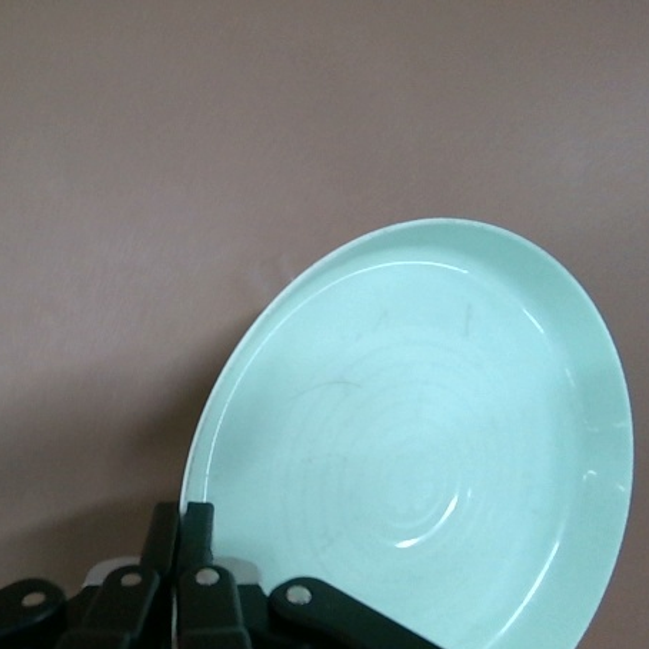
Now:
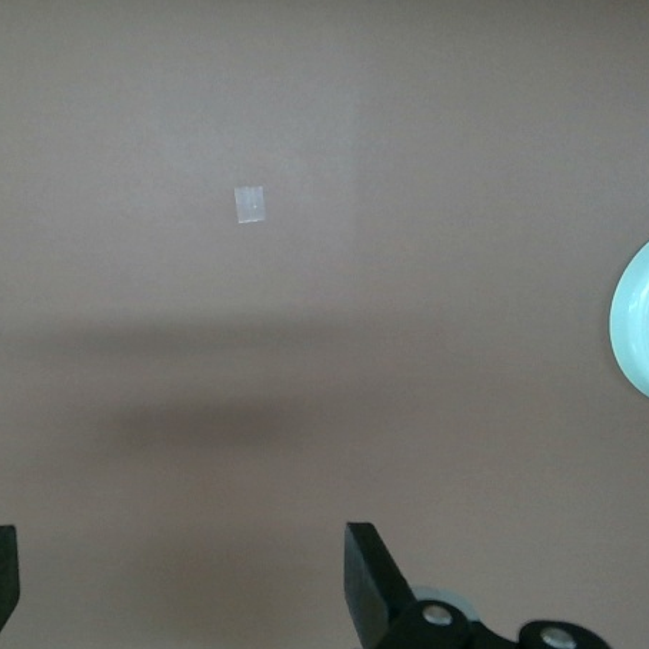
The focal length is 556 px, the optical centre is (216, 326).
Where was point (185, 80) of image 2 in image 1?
[104, 92]
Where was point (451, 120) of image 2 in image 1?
[550, 85]
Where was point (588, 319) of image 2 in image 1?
out of view
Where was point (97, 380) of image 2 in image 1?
out of view
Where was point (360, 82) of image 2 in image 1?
[403, 48]
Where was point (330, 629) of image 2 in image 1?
out of view
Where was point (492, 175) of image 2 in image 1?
[632, 155]
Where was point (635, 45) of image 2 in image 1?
out of view
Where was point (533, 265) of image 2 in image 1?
out of view
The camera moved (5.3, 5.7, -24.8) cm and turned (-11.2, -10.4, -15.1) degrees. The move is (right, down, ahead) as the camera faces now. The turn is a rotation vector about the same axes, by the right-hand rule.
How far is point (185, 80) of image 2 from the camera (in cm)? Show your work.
In image 1: (104, 92)
Lens distortion: small
Without the rotation = (104, 92) rotated by (11.2, 10.4, 15.1) degrees = (285, -56)
Parallax in y = -56 - 80 = -136 px
Pixels from centre = -56 - 326 = -382 px
Depth = (focal length * move down - pixels from centre * move ahead) / parallax = (556 * 5.7 - (-382) * (-24.8)) / (-136) = (3169.2 - 9473.6) / (-136) = -6304.4 / (-136) = 46.4 cm
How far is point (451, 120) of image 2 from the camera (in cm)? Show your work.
In image 1: (550, 85)
Lens distortion: small
Without the rotation = (550, 85) rotated by (11.2, 10.4, 15.1) degrees = (841, 32)
Parallax in x = 841 - 451 = 390 px
Pixels from centre = 841 - 216 = 625 px
Depth = (focal length * move right - pixels from centre * move ahead) / parallax = (556 * 5.3 - 625 * (-24.8)) / 390 = (2946.8 - (-15500)) / 390 = 18446.8 / 390 = 47.3 cm
